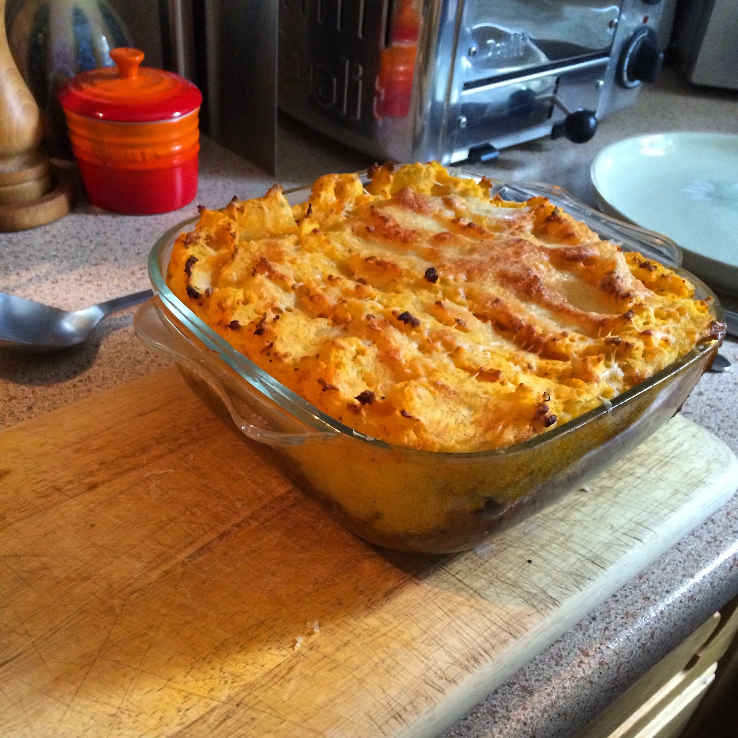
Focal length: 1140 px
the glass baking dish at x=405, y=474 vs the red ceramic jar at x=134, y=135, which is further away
the red ceramic jar
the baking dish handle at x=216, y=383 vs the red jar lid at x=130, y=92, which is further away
the red jar lid
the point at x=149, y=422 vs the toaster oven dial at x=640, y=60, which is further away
the toaster oven dial at x=640, y=60
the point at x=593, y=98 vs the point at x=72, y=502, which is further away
the point at x=593, y=98
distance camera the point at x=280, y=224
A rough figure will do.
~60 centimeters
